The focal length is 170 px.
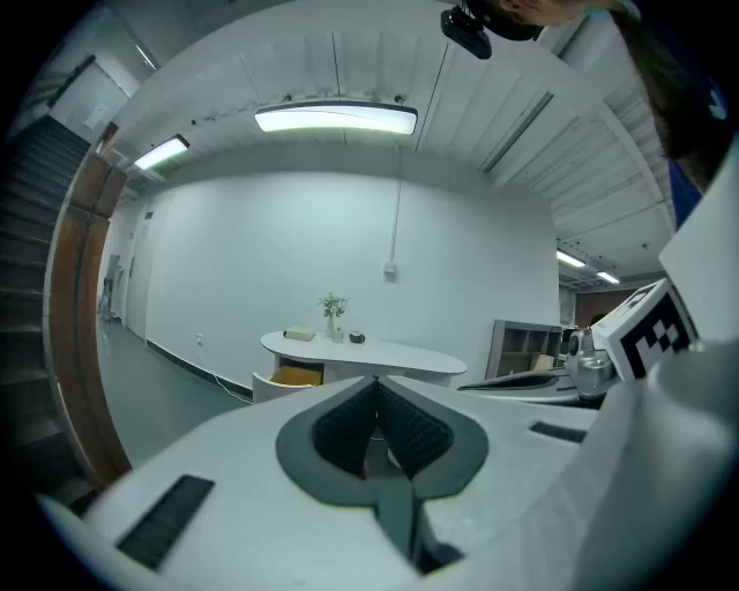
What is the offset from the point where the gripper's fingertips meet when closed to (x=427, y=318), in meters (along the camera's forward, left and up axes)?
(1.254, -0.440, -0.148)

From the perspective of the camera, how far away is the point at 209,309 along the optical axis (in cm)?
131.5

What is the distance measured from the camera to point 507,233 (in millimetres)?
1437

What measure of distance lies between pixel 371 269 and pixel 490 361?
1.329 metres

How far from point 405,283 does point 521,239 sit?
1359 mm

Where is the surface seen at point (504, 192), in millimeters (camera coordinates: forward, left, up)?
(1470, -1428, 1097)

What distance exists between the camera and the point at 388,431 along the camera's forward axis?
90mm

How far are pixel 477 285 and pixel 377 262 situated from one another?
35.46 inches

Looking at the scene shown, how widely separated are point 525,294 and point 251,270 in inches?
102.36

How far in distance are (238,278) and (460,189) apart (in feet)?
7.356

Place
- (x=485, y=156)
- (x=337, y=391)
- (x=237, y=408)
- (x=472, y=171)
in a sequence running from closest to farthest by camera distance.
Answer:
(x=337, y=391)
(x=237, y=408)
(x=485, y=156)
(x=472, y=171)

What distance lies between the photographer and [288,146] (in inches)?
57.33

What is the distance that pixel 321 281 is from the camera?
136.0 cm

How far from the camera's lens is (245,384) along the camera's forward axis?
1289mm

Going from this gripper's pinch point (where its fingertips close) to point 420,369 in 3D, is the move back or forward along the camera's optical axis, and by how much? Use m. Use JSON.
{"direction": "forward", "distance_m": 0.688}

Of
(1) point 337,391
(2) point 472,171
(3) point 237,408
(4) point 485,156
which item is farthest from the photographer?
(2) point 472,171

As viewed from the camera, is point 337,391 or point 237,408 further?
point 237,408

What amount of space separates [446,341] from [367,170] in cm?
169.1

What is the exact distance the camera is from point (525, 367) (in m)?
1.345

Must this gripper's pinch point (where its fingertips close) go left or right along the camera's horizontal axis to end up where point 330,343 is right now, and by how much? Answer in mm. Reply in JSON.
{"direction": "left", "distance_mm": 264}

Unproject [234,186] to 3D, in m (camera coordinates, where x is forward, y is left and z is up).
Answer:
(1.413, 1.475, 1.150)

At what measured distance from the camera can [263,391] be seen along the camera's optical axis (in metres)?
0.556

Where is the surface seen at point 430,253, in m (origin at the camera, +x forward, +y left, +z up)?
(1.399, -0.483, 0.333)

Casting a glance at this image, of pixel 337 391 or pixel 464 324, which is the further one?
pixel 464 324

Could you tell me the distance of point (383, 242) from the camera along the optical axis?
4.574 feet

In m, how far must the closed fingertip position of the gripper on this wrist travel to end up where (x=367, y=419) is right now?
0.031
